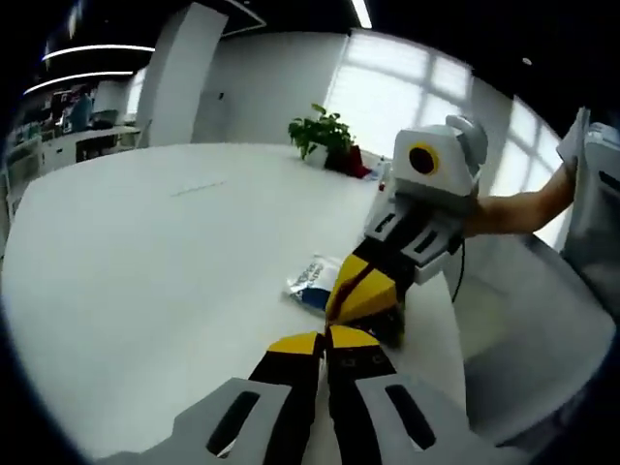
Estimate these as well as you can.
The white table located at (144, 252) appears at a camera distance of 19.6 centimeters.
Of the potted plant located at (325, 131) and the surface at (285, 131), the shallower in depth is the potted plant located at (325, 131).
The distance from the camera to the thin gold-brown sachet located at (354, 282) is 14.3 centimeters.
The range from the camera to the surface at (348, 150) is 104.5 centimeters.
